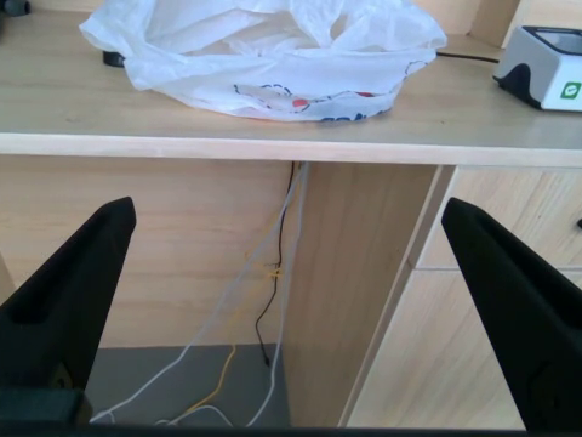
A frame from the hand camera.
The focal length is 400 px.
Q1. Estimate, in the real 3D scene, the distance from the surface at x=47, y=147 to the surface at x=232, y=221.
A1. roughly 65.4 cm

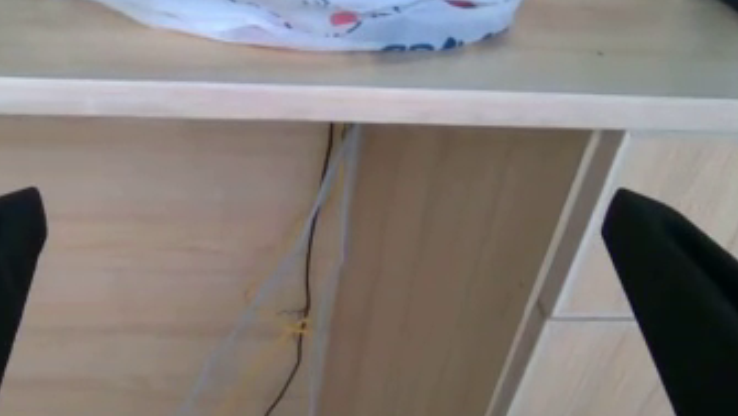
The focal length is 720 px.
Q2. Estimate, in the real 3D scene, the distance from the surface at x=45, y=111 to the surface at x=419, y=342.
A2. roughly 43.9 cm

